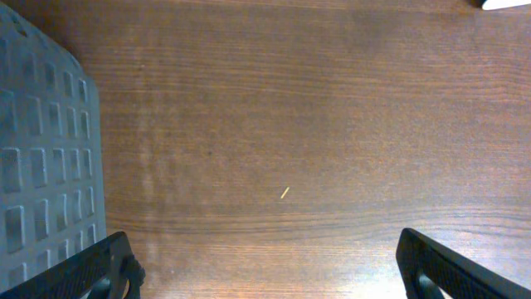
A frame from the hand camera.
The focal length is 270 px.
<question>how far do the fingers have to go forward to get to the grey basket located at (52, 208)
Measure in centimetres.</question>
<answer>10.2 centimetres</answer>
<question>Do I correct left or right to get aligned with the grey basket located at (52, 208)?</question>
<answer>left</answer>
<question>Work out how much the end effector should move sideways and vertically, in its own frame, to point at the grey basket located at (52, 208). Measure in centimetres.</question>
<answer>left 17.3 centimetres, then down 6.6 centimetres</answer>
